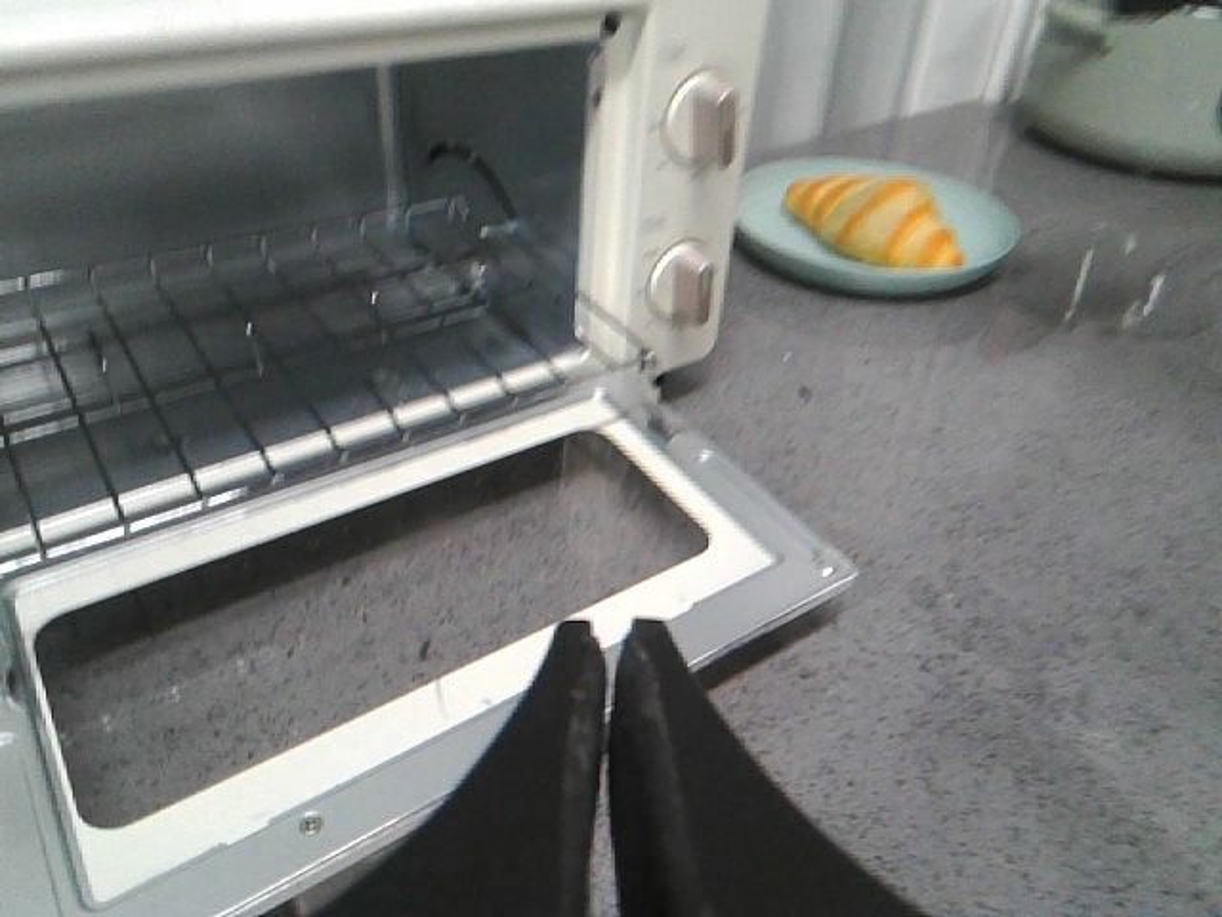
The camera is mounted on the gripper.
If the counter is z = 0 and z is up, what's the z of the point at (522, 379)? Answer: Its height is 51 mm.
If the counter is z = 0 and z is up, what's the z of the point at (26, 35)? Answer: Its height is 212 mm.
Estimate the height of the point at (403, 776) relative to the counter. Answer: Its height is 37 mm.
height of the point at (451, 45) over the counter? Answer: It's 196 mm up.
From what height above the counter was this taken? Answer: The camera is at 278 mm.
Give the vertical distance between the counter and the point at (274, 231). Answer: It's 58 mm up.
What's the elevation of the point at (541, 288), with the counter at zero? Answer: Its height is 63 mm.
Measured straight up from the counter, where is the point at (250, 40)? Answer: It's 205 mm up.
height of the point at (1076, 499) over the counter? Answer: It's 0 mm up.
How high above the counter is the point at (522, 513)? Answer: Its height is 0 mm.
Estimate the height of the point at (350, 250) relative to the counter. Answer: It's 45 mm up.
